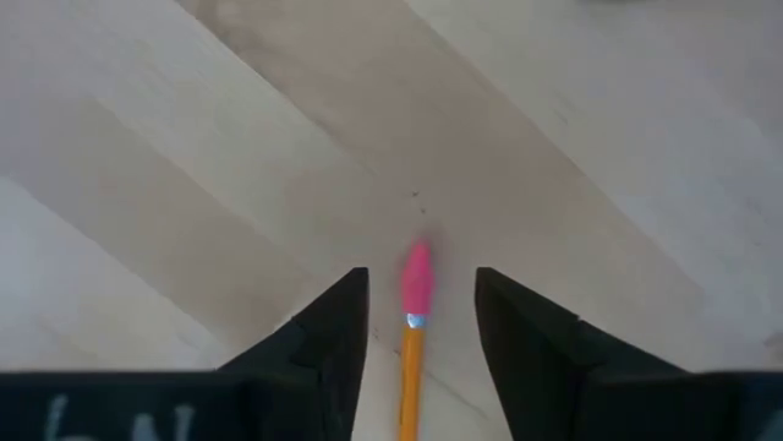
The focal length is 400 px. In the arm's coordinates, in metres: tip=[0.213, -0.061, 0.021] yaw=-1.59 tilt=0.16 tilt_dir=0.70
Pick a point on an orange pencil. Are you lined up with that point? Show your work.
Orange pencil: pixel (417, 273)
Where the gripper would land: (430, 243)
Error right in the picture ≈ -0.005 m
Error up in the picture ≈ -0.011 m
Picture right, in the arm's axes = (cos(yaw), sin(yaw)) = (cos(-1.59), sin(-1.59)) = (-0.019, -1.000)
Picture up, in the arm's axes = (-sin(yaw), cos(yaw)) = (1.000, -0.019)
Move = error right × picture right + error up × picture up = -0.005 × (-0.019, -1.000) + (-0.011) × (1.000, -0.019) = (-0.011, 0.005) m
New position = tip + move = (0.213, -0.061) + (-0.011, 0.005) = (0.202, -0.056) m
Length of the move = √((-0.011)² + 0.005²) = 0.012 m
Lined up (within 0.02 m)? 0.012 < 0.02, so yes
